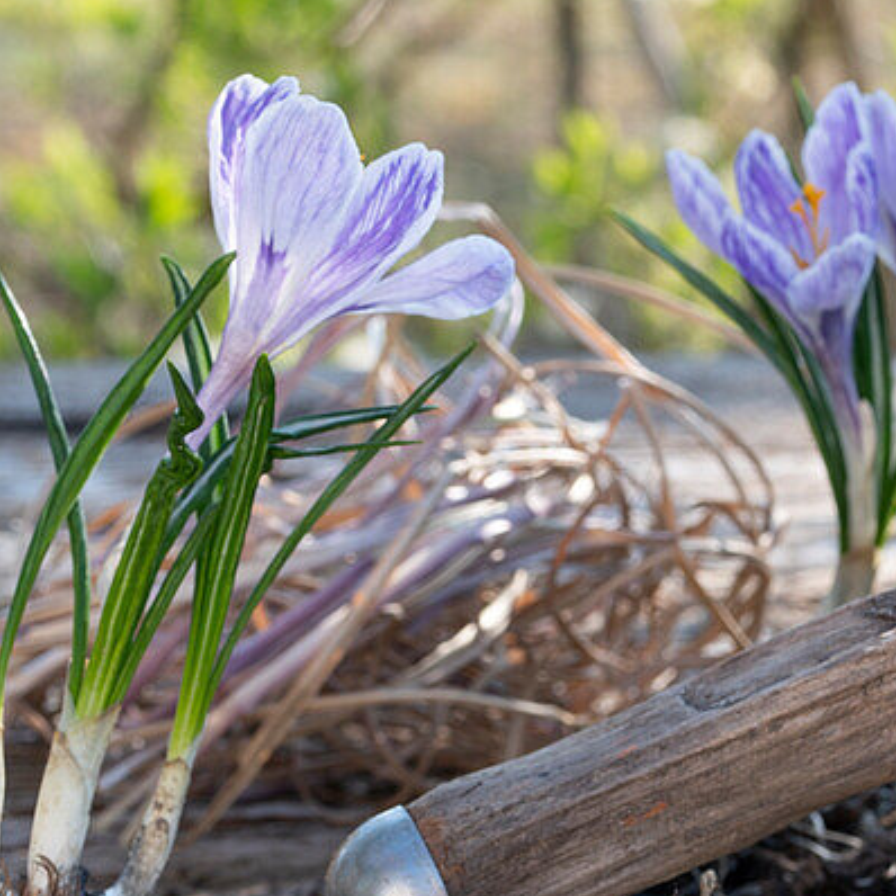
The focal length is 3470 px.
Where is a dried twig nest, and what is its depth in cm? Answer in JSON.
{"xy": [473, 575], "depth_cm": 63.4}
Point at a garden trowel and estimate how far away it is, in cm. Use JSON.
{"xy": [644, 811], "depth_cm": 50.6}
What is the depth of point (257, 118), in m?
0.484
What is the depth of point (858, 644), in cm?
51.3
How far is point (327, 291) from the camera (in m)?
0.487
